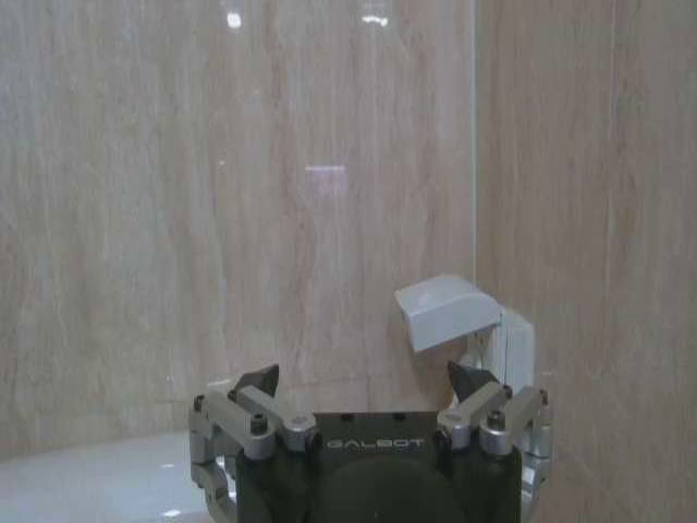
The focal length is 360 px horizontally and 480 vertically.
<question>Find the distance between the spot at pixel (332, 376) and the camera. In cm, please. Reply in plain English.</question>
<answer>Somewhere near 48.1 centimeters.</answer>
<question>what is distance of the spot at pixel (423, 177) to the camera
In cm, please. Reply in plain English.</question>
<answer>I'd estimate 46.8 centimeters.</answer>
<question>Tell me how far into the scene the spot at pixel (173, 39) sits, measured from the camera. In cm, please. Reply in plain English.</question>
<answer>42.5 centimeters.</answer>
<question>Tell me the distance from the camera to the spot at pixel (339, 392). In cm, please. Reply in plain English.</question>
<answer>About 48.3 centimeters.</answer>
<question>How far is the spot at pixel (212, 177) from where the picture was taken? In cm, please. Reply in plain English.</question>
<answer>44.2 centimeters.</answer>
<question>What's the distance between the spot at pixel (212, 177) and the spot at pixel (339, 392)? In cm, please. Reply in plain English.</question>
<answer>My estimate is 27.2 centimeters.</answer>
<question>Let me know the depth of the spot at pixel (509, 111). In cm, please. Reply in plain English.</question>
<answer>The spot at pixel (509, 111) sits about 44.5 centimeters away.</answer>
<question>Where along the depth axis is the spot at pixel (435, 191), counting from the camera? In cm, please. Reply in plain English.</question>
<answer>Looks like 47.3 centimeters.</answer>
